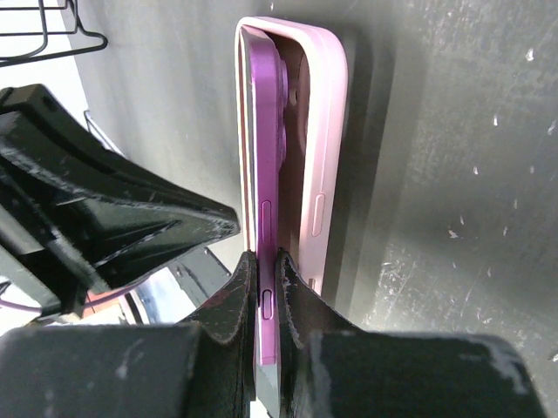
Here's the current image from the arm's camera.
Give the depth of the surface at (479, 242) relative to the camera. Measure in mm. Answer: The depth is 99 mm.
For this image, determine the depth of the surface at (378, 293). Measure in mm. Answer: Estimated at 142 mm.
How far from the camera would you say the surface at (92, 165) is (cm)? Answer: Roughly 16.2 cm.
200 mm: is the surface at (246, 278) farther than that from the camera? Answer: No
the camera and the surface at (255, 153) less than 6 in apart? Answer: Yes
